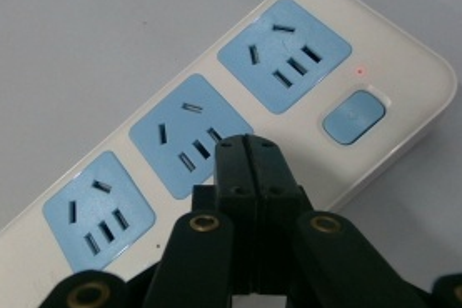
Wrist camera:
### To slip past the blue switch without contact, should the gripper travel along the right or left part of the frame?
left

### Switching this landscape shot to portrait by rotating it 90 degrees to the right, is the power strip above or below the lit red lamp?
above

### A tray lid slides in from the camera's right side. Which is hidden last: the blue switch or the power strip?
the power strip

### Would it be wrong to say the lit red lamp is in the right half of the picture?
no

